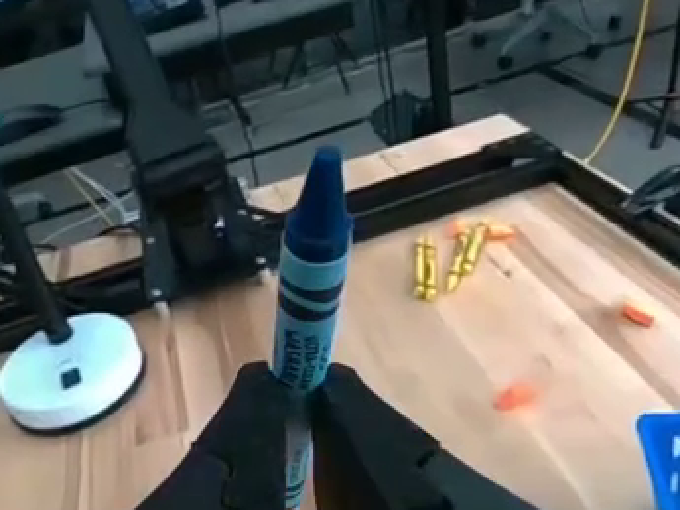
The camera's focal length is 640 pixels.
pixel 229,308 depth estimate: 59.6 centimetres
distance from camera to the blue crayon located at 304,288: 8.8 centimetres
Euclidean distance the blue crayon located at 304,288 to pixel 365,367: 42.6 centimetres
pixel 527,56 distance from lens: 324.1 centimetres
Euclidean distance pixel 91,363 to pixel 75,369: 1.4 centimetres
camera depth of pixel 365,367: 50.5 centimetres
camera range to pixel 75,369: 50.5 centimetres
